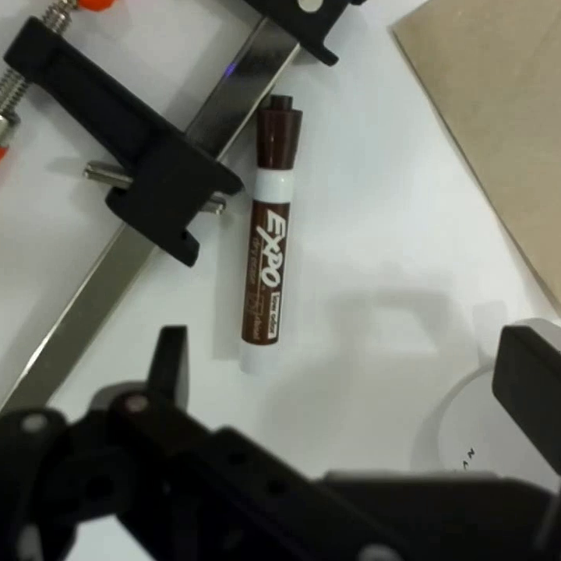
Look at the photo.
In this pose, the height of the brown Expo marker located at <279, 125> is 2.1 cm.
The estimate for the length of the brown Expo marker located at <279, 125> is 11.5 cm.
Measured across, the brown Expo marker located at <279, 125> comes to 1.5 cm.
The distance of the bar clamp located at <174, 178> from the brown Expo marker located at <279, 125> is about 4.5 cm.
